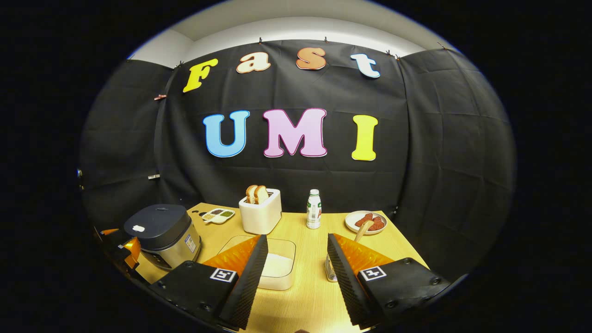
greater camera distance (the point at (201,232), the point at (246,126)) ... the point at (246,126)
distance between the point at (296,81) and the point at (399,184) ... 41.1 inches
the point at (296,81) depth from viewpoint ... 30.7 inches
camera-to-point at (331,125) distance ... 32.1 inches
